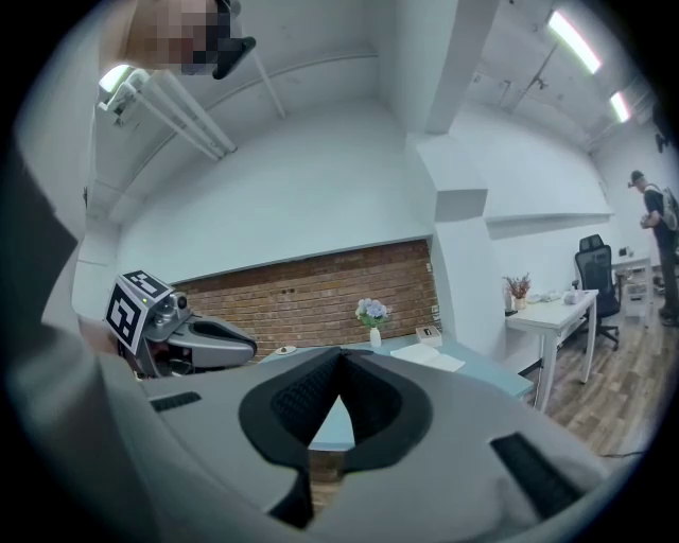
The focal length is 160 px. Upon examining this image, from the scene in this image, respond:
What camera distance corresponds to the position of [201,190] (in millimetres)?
1283

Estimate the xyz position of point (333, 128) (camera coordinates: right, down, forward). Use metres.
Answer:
(-0.073, -1.270, 1.163)

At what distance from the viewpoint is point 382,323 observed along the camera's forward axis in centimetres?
107.0

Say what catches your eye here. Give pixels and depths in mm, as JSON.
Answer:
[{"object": "small white box", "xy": [429, 335], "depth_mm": 795}]

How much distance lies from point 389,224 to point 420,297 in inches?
21.84

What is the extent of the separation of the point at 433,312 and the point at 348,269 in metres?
0.687

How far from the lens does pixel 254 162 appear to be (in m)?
1.217

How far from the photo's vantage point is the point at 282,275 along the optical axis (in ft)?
3.923

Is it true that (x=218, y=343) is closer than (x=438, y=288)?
Yes

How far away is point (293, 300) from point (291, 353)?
382 mm

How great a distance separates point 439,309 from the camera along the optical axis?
1028 millimetres

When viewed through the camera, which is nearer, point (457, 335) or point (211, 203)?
point (457, 335)

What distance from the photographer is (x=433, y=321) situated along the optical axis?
1.028 metres

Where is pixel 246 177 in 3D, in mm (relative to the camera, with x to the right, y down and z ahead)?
(-859, -836, 1204)

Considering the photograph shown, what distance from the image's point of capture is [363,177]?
1066mm

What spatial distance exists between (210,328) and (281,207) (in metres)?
1.122

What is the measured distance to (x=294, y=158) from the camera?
45.74 inches
